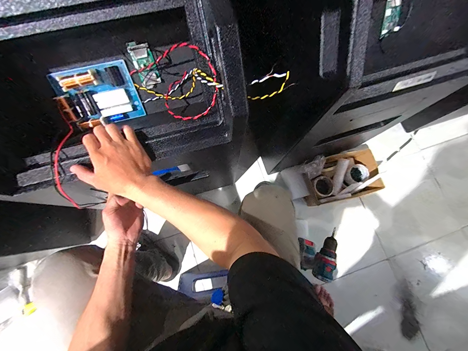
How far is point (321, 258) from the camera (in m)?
0.73
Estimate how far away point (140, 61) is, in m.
0.42
